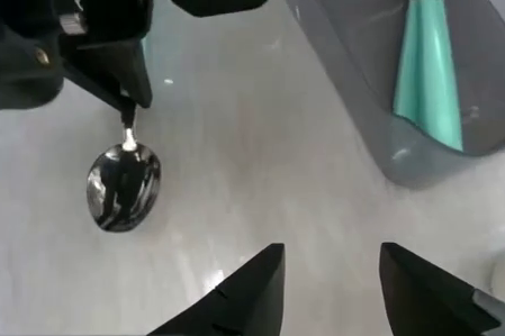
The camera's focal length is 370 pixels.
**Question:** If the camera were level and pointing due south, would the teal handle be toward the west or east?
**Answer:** west

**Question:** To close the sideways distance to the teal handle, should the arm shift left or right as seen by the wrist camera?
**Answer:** right

